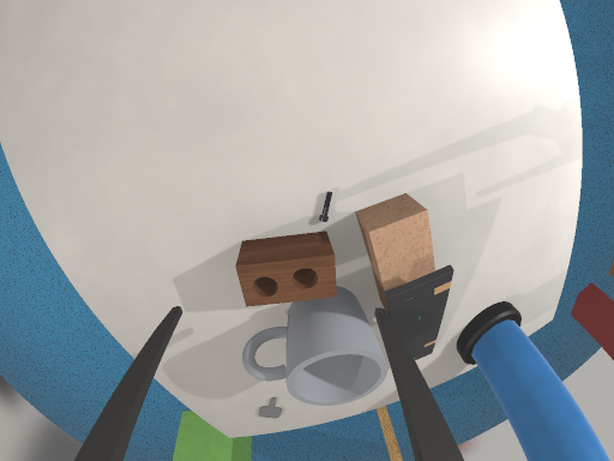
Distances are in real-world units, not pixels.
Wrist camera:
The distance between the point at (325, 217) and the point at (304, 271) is 4 cm.
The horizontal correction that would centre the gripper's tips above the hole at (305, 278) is 2 cm.
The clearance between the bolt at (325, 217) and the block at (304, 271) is 1 cm.
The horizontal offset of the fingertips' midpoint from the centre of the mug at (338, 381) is 8 cm.
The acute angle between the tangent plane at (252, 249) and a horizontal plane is 90°.
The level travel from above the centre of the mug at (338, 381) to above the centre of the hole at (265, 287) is 7 cm.
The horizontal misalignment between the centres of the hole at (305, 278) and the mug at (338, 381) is 7 cm.
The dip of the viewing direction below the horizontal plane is 65°.
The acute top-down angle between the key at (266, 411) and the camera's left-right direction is 77°.
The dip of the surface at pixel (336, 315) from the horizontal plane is 87°.
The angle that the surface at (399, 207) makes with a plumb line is 0°.
